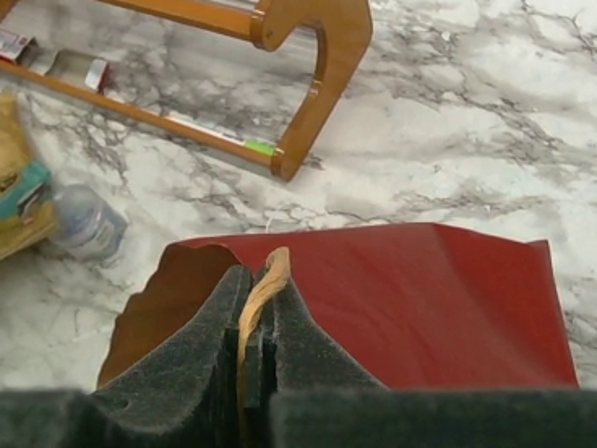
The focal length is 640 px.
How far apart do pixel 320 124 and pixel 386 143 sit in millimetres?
65

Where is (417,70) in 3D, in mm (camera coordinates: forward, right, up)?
(616, 115, 149)

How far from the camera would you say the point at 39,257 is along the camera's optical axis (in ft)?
2.05

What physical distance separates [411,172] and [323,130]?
3.81 inches

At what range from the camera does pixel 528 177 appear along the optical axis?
0.54 m

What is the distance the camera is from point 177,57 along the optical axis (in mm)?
698

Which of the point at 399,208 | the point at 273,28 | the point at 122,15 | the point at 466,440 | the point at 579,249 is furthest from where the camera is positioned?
the point at 122,15

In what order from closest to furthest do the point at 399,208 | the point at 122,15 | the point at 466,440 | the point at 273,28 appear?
the point at 466,440 < the point at 273,28 < the point at 399,208 < the point at 122,15

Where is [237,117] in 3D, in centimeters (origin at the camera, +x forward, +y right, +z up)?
(64.1, -6.2, 10.7)

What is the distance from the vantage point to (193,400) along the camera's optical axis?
2.89 inches

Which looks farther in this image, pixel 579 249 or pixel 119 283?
pixel 119 283

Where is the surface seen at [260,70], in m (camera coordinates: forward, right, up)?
(0.662, -0.040, 0.160)

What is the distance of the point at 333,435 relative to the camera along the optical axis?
34 mm

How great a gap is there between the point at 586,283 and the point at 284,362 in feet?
1.52

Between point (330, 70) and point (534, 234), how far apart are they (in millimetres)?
227

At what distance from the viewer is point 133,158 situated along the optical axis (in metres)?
0.65

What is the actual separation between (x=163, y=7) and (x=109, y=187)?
0.690 ft

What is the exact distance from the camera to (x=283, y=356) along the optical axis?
91 millimetres

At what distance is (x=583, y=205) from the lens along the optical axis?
52.1 cm

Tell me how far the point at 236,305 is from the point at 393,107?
0.52 metres

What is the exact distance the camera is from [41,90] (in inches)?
28.62

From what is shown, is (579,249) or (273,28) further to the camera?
(579,249)
